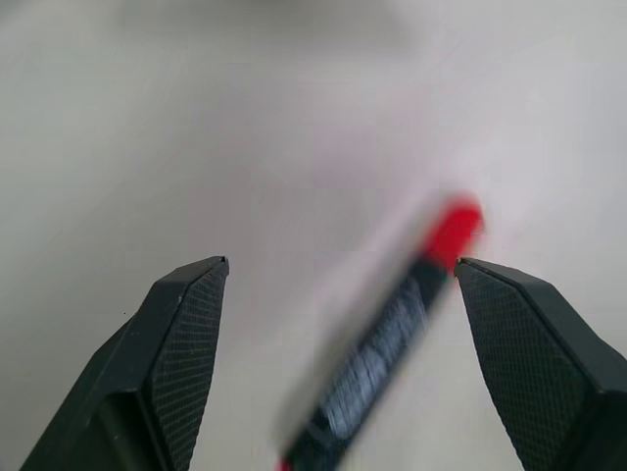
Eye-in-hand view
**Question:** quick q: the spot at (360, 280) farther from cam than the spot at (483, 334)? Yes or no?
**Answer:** Yes.

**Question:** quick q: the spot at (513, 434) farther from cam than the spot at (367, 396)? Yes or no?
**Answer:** No.

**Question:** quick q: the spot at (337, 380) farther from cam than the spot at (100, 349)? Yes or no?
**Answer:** Yes.

